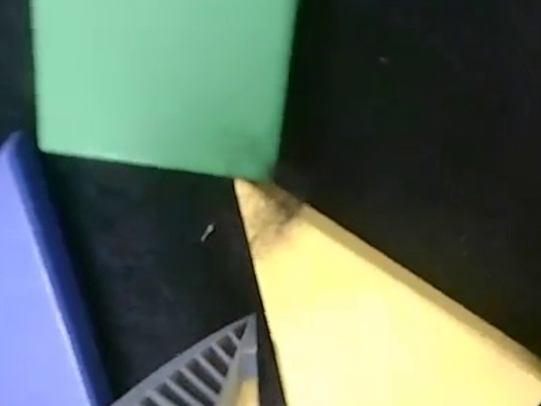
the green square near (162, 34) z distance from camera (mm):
85
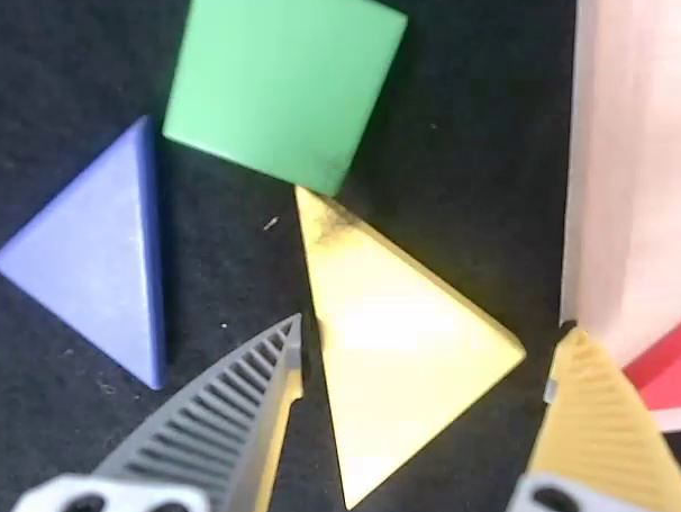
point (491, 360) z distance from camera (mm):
120
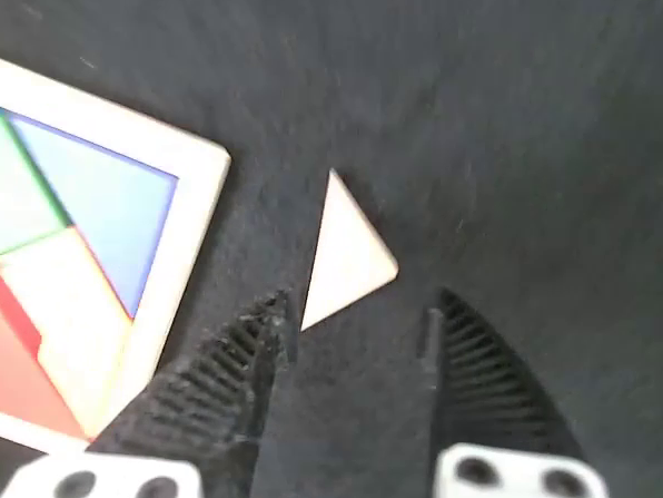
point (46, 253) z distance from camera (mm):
152
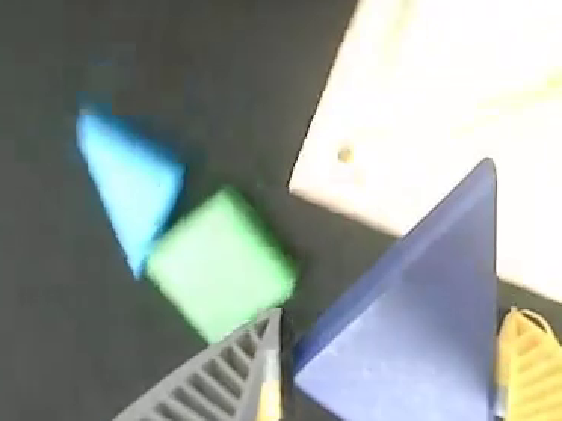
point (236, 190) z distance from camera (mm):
211
